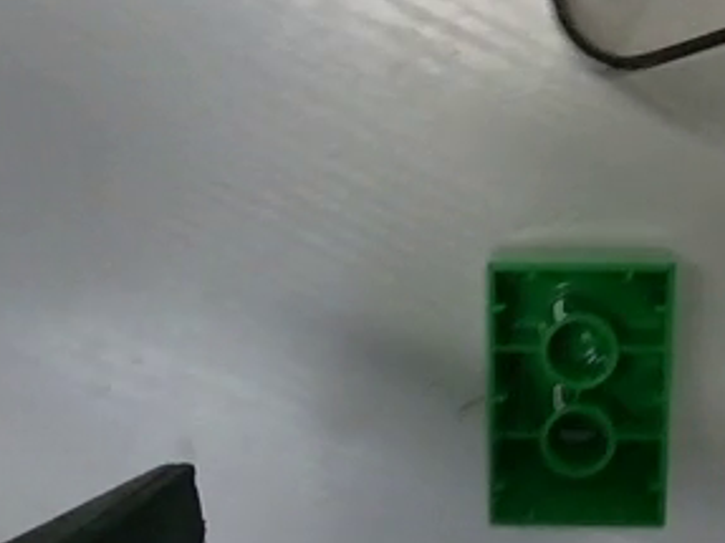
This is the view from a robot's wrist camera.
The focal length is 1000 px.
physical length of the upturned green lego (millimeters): 48
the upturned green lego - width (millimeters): 31
